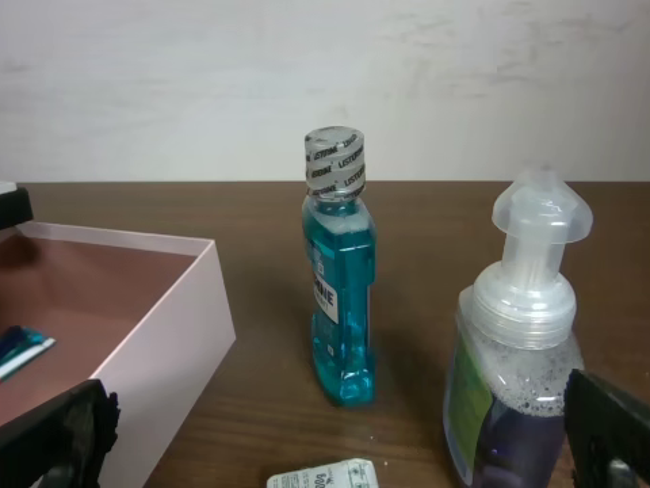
Operator: Which has more distance from the camera: the spot at 2,201 or the spot at 610,178?
Robot: spot at 610,178
Operator: Quick one: depth of the spot at 197,296 in centimetres? Just the number.
Robot: 29.2
Operator: Estimate the camera's range to the spot at 477,235. Report lengths in centimetres. Just the number.
Robot: 48.0
Operator: What's the depth of the spot at 192,292 in this frame in centimetres? Just the number.
Robot: 28.8
Operator: Compute the depth of the spot at 241,130 in camera coordinates. Report lengths in centimetres. Just the number.
Robot: 61.4
Operator: I'd like the distance from the camera to the spot at 624,64. Report lengths in centimetres. Just the number.
Robot: 50.9
Operator: Based on this photo, what's the distance between the spot at 197,296 and the spot at 610,178 in centimetres? Just the number.
Robot: 56.0
